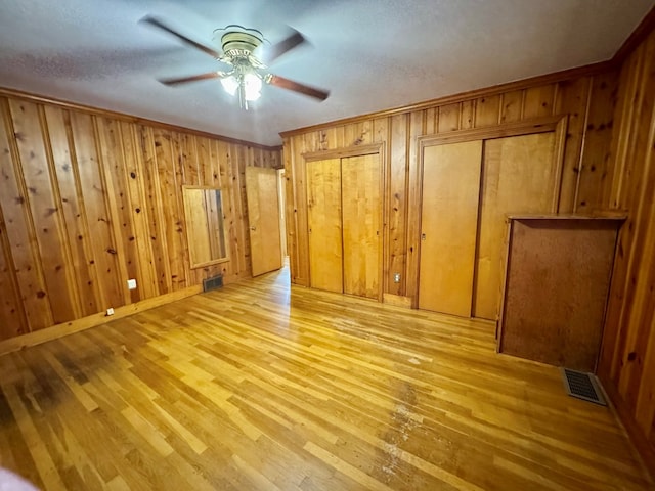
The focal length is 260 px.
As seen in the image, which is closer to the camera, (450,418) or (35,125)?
(450,418)

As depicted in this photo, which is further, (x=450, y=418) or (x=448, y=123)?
(x=448, y=123)

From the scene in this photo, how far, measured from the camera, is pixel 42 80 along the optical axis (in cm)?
220

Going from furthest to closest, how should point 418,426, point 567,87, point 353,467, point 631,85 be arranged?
point 567,87, point 631,85, point 418,426, point 353,467

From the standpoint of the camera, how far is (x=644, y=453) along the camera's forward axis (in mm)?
1351

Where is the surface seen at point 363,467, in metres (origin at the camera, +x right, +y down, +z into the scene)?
(0.19, 1.15, 1.36)

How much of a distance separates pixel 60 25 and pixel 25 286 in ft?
8.02

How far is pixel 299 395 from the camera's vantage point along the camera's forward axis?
188cm

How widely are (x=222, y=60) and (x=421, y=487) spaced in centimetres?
267

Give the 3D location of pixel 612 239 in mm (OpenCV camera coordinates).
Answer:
(2031, -40, 1874)

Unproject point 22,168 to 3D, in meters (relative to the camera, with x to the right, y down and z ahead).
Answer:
(-2.91, -0.74, 2.50)

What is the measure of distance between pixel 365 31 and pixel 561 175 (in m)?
2.18

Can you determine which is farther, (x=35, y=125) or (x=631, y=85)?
(x=35, y=125)

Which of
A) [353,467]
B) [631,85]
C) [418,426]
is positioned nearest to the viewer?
[353,467]

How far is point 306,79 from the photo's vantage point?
230 cm

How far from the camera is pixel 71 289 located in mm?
2867

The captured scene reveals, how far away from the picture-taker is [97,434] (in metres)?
1.59

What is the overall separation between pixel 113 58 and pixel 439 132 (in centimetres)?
296

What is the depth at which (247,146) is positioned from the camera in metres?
4.61

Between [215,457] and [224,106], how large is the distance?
3069 mm

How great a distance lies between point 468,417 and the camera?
165 cm

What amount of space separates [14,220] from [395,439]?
3751 millimetres

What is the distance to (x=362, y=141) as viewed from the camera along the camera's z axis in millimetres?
3377
